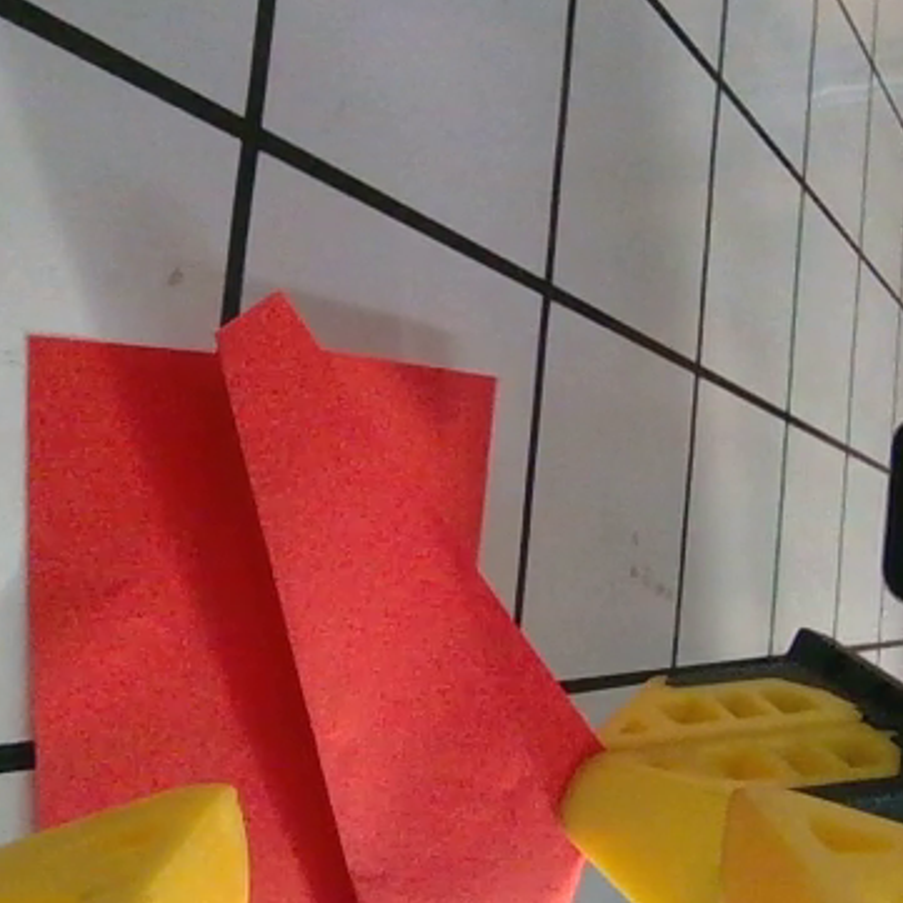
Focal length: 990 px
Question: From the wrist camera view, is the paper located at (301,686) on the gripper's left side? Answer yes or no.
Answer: Yes.

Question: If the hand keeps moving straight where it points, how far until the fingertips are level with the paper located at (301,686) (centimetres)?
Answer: Around 6.4 cm.

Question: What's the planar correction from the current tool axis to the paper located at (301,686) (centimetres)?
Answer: Left by 2.9 cm, down by 3.4 cm.

